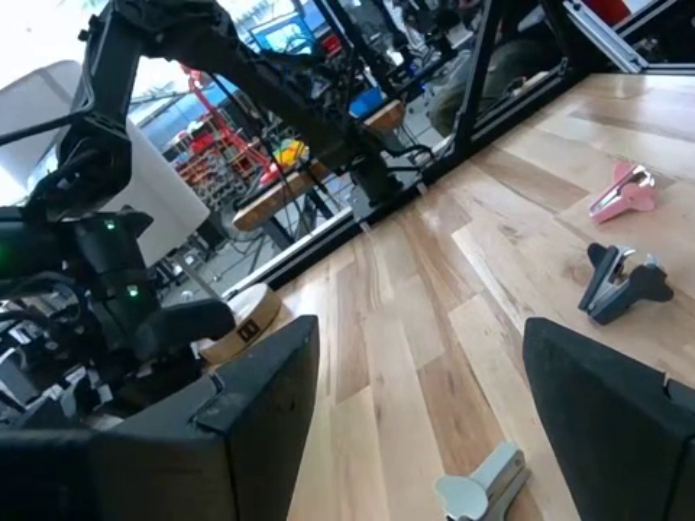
Q1. quick check: the pink staple remover at [630, 194] left or right of the tool tip
A1. right

Q2. From the fingertips, how far forward (along the gripper axis) is the pink staple remover at [630, 194]? In millimeters, please. Leave out the unit.
A2. 280

